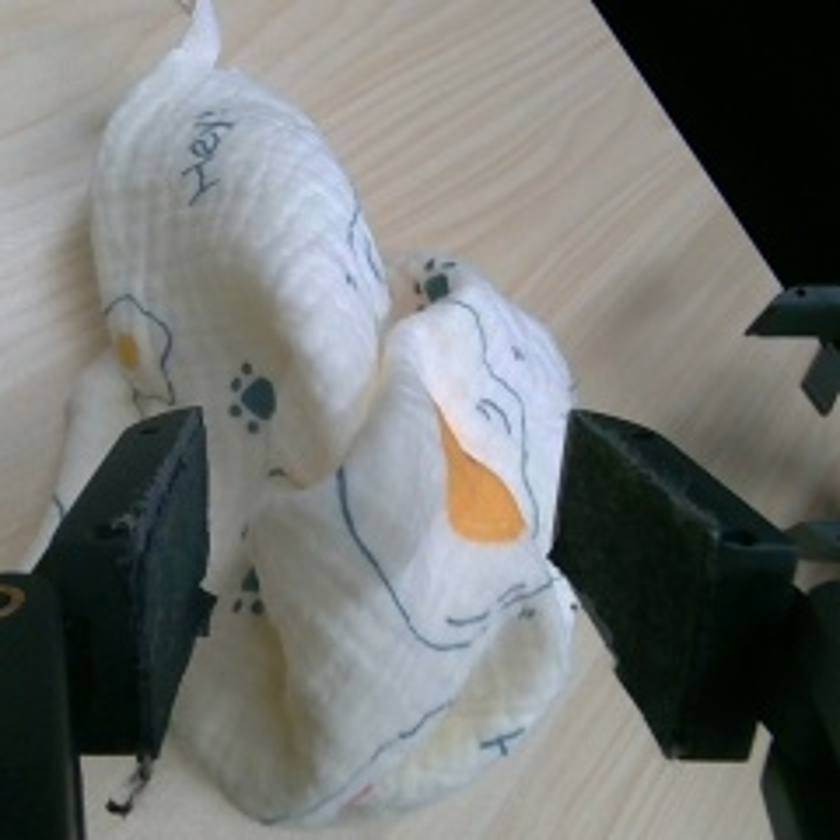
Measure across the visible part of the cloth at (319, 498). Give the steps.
Real size ≈ 14.6 cm
Opposite edges: (98, 284), (540, 712)
Size in the image = √((540 - 98)² + (712 - 284)²) = 615 px
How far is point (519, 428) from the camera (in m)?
0.175
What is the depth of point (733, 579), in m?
0.069
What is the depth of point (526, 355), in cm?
18.4
